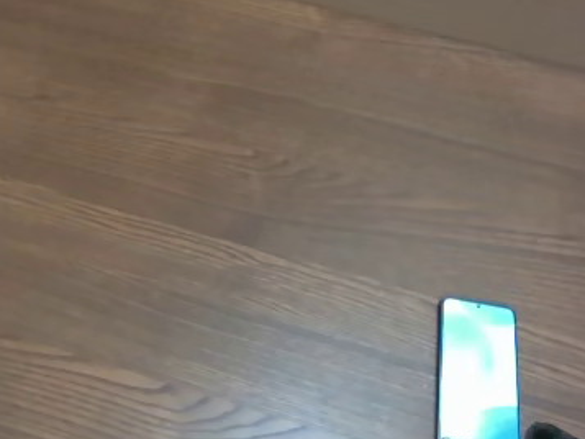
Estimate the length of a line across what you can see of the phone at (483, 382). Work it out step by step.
Actual size ≈ 7.8 cm
Endpoints: (437, 381), (517, 383)
Size in pixels = sqrt((517 - 437)^2 + (383 - 381)^2) = 80 px
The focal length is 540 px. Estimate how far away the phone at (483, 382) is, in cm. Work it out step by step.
Distance from the camera = focal length * actual size / size in pixels = 540 * 7.8 / 80 = 52.6 cm
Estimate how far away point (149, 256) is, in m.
0.559
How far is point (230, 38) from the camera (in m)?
0.686
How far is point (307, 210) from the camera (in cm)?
58.7
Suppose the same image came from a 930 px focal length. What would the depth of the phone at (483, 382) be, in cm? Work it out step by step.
Distance from the camera = focal length * actual size / size in pixels = 930 * 7.8 / 80 = 90.7 cm
